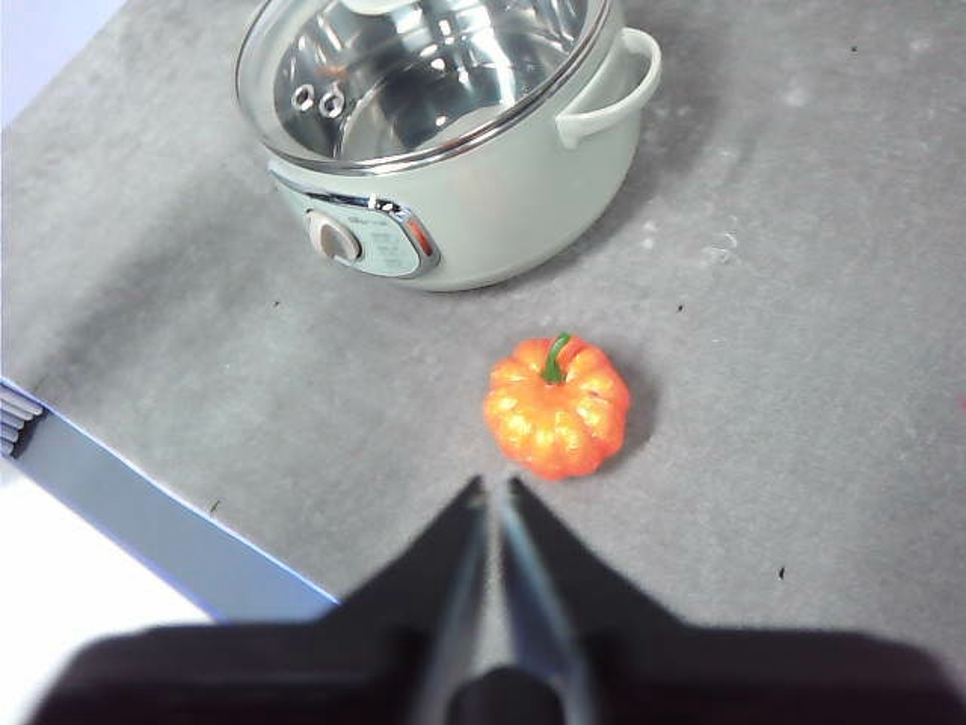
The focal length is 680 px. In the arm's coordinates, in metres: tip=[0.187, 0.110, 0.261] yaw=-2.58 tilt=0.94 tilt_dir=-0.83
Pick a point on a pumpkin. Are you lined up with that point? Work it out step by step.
Pumpkin: pixel (556, 408)
Going straight down, the gripper lands at: (606, 666)
Gap right in the image ≈ -0.013 m
Gap up in the image ≈ 0.120 m
Image right, in the arm's axes = (cos(yaw), sin(yaw)) = (cos(-2.58), sin(-2.58)) = (-0.846, -0.533)
Image up, in the arm's axes = (-sin(yaw), cos(yaw)) = (0.533, -0.846)
Move = gap right × image right + gap up × image up = -0.013 × (-0.846, -0.533) + 0.120 × (0.533, -0.846) = (0.075, -0.095) m
Target = tip + move = (0.187, 0.110) + (0.075, -0.095) = (0.262, 0.015) m
Length of the move = √(0.075² + (-0.095)²) = 0.121 m
Lined up (within 0.02 m)? 0.121 ≥ 0.02, so no
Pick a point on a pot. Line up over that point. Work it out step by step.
Pot: pixel (483, 195)
Going straight down, the gripper lands at: (606, 666)
Gap right in the image ≈ -0.041 m
Gap up in the image ≈ 0.229 m
Image right, in the arm's axes = (cos(yaw), sin(yaw)) = (cos(-2.58), sin(-2.58)) = (-0.846, -0.533)
Image up, in the arm's axes = (-sin(yaw), cos(yaw)) = (0.533, -0.846)
Move = gap right × image right + gap up × image up = -0.041 × (-0.846, -0.533) + 0.229 × (0.533, -0.846) = (0.157, -0.172) m
Target = tip + move = (0.187, 0.110) + (0.157, -0.172) = (0.344, -0.062) m
Length of the move = √(0.157² + (-0.172)²) = 0.233 m
Lined up before the move (within 0.02 m)? 0.233 ≥ 0.02, so no
